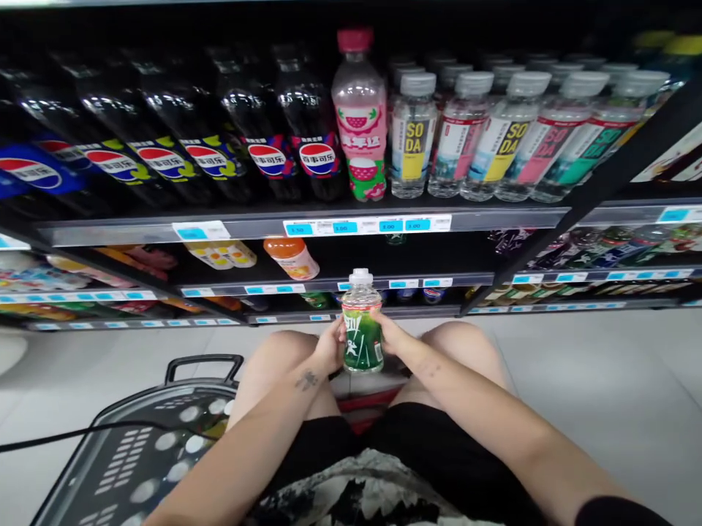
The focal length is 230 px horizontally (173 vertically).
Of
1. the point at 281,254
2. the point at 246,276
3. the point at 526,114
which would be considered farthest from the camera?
the point at 246,276

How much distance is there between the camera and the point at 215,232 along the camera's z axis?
1.356 ft

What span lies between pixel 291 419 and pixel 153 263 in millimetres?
609

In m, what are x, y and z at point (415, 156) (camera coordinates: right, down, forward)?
(0.093, -0.201, 0.318)

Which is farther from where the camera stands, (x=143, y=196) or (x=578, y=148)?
(x=143, y=196)

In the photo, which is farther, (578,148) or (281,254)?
(281,254)

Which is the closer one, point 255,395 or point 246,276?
point 255,395

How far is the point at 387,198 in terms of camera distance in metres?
0.42

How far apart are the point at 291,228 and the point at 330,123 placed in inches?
7.95

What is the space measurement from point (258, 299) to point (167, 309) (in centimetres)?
37.4

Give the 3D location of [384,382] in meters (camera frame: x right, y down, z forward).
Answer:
(0.131, 0.598, 0.880)

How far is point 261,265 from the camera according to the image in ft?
2.58

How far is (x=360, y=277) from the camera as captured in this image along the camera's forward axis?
396mm

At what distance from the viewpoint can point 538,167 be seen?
0.29 meters

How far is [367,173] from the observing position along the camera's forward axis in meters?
0.34

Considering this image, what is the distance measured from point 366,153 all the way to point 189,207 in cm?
32.5

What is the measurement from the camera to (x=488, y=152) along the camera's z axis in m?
0.29

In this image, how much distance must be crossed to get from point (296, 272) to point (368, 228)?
0.933 ft

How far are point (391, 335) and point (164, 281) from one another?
65.3 centimetres

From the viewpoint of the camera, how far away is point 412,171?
0.34 metres

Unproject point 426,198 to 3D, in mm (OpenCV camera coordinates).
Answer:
(137, -155, 400)

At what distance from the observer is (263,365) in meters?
0.43

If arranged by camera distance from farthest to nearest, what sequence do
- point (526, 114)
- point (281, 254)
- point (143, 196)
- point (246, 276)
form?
point (246, 276)
point (281, 254)
point (143, 196)
point (526, 114)
